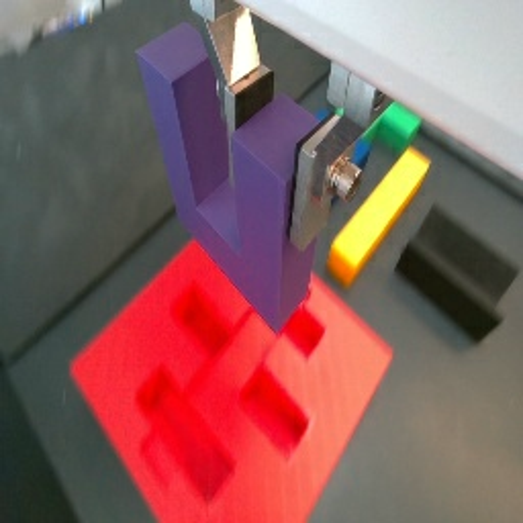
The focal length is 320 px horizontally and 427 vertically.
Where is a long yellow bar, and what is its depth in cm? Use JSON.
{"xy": [358, 240], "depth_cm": 41.0}
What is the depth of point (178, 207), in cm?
22.7
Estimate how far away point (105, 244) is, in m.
0.41
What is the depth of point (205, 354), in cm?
32.1
